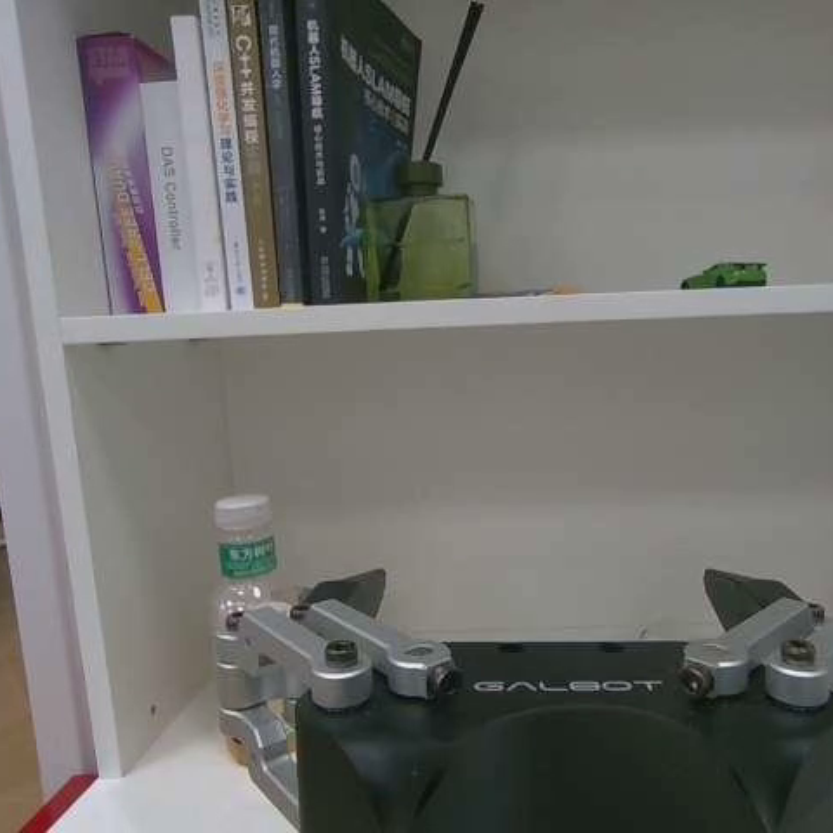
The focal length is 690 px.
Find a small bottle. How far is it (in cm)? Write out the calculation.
Pixel: (422, 255)
Opposite edges: (367, 229), (472, 229)
Size in pixels = 472 - 367 = 105 px
Actual size ≈ 8.8 cm
Depth = focal length · actual size / size in pixels = 690 · 8.8 / 105 = 57.8 cm
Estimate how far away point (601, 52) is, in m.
0.656
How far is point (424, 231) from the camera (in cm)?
56.5
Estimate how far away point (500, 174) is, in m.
0.676
